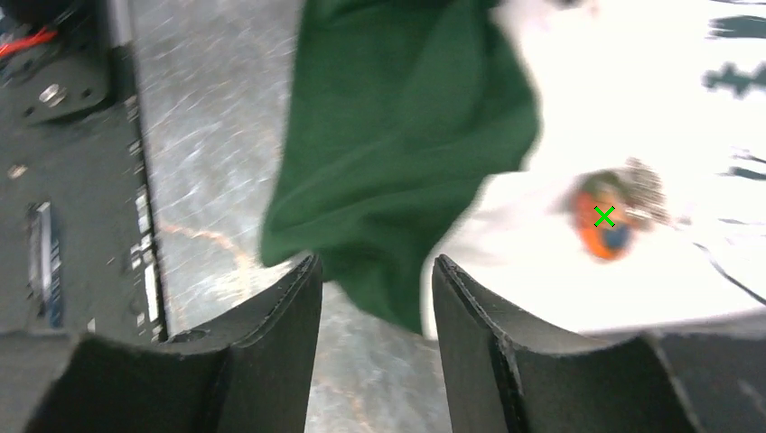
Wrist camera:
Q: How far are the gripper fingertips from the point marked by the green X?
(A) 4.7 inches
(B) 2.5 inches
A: (A) 4.7 inches
